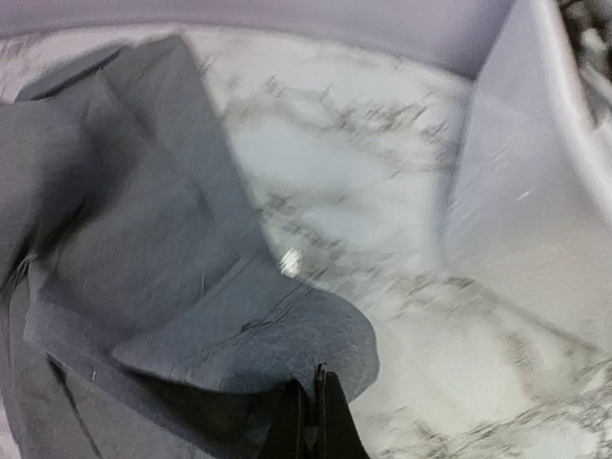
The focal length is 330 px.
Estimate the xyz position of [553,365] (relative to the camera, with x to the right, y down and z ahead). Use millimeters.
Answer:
(221, 120, 208)

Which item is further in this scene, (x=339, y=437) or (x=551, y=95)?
(x=551, y=95)

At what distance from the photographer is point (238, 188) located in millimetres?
235

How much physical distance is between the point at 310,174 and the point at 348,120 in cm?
6.5

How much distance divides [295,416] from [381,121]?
0.847 feet

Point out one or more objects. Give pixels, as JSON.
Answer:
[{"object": "grey shirt", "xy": [248, 336]}]

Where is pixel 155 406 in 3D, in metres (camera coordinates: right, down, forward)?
(-0.080, 0.101, 0.155)

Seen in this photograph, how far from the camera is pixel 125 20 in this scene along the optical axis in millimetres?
321

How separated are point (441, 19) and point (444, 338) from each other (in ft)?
0.980

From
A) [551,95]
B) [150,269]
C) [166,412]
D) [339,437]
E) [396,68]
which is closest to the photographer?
[339,437]

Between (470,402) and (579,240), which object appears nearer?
(579,240)

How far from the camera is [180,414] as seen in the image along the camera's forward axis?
6.22 inches

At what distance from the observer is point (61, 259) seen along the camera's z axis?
18.2cm

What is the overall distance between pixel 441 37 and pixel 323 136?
18.2cm

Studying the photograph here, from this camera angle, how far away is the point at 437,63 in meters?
0.316

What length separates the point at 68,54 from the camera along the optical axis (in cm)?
29.9

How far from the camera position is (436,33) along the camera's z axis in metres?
0.285

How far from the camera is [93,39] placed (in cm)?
30.7
